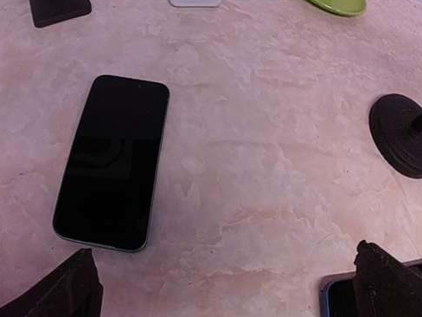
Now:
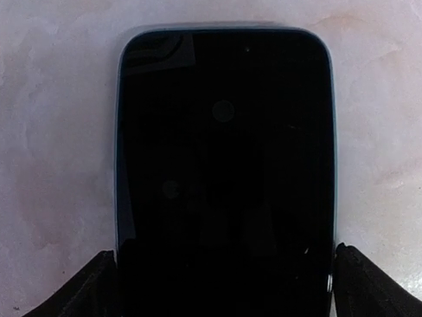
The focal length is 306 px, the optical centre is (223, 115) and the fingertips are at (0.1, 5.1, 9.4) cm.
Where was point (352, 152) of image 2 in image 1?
[195, 130]
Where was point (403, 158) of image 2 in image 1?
[221, 138]
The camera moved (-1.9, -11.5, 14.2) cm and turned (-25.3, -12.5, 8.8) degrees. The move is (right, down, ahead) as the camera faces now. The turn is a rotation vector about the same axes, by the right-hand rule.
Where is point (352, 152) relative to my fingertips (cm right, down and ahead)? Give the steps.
Same point in image 1: (195, 130)
Lens distortion: noticeable, but triangulation still works here
Without the rotation = (195, 130) rotated by (25.3, 12.5, -8.8) degrees = (255, -13)
Parallax in y = -13 - 152 = -165 px
Pixels from centre = -13 - 115 = -128 px
Depth = (focal length · move down - pixels from centre · move ahead) / parallax = (306 · (-11.5) - (-128) · 14.2) / (-165) = (-3519 - (-1817.6)) / (-165) = -1701.4 / (-165) = 10.3 cm
Right of the camera ≈ 4.6 cm
Down from the camera ≈ 1.3 cm
Offset = (right, down, depth) - fingertips = (4.6, 1.3, 10.3) - (0.1, 5.1, 9.4) = (4.5, -3.8, 0.9) cm
Between the fingers? no
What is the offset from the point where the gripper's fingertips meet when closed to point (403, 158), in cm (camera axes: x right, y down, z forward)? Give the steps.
Same point in image 1: (221, 138)
Lens distortion: noticeable, but triangulation still works here
Without the rotation = (221, 138) rotated by (25.3, 12.5, -8.8) degrees = (285, -9)
Parallax in y = -9 - 158 = -167 px
Pixels from centre = -9 - 115 = -124 px
Depth = (focal length · move down - pixels from centre · move ahead) / parallax = (306 · (-11.5) - (-124) · 14.2) / (-167) = (-3519 - (-1760.8)) / (-167) = -1758.2 / (-167) = 10.5 cm
Right of the camera ≈ 7.1 cm
Down from the camera ≈ 1.7 cm
Offset = (right, down, depth) - fingertips = (7.1, 1.7, 10.5) - (0.1, 5.1, 9.4) = (7.0, -3.4, 1.1) cm
Between the fingers? no
